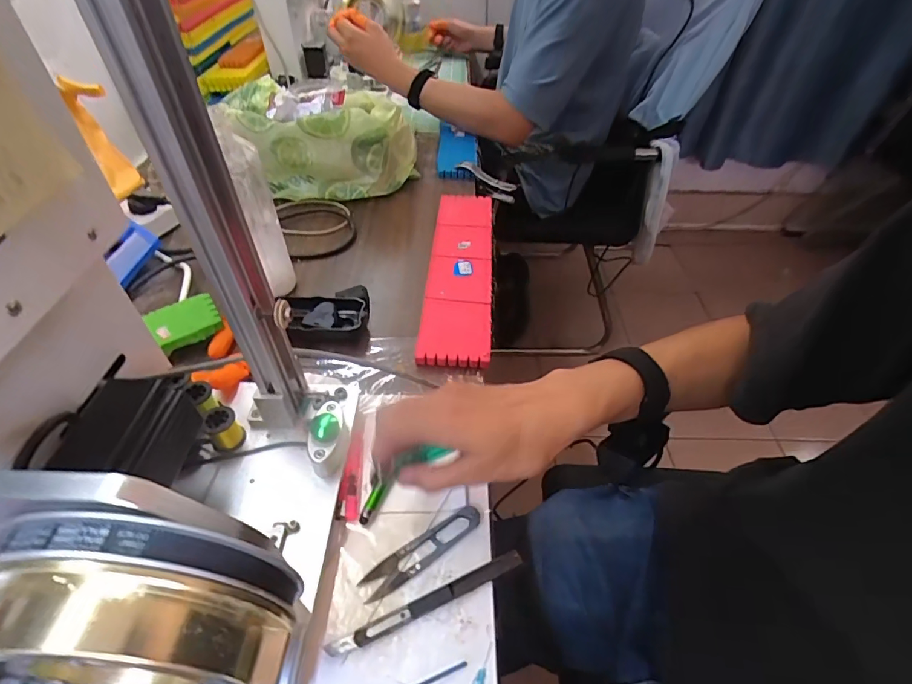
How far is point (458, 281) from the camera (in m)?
0.595
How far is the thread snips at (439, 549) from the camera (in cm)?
35.3
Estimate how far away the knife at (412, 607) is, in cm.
32.7
